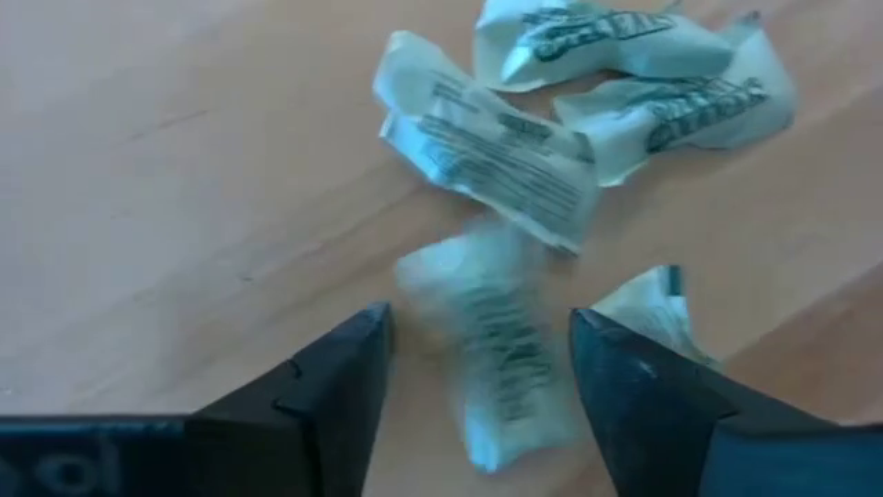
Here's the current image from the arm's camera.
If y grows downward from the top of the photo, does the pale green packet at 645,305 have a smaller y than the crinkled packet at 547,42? no
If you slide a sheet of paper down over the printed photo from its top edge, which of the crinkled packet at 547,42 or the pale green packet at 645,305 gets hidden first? the crinkled packet
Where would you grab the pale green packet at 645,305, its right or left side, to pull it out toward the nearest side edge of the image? right
